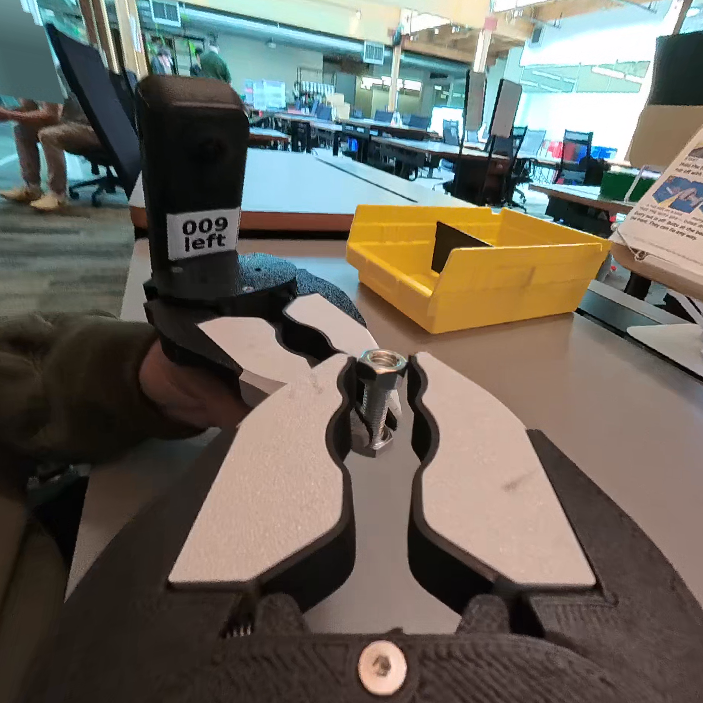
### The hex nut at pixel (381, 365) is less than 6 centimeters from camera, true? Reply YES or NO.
NO

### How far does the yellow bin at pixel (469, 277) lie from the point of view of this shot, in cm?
44.2

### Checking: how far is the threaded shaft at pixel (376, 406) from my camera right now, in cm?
13.9

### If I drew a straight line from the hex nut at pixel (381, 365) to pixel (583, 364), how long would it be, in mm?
396

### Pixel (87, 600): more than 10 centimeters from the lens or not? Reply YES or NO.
NO

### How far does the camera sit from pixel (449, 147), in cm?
352.3

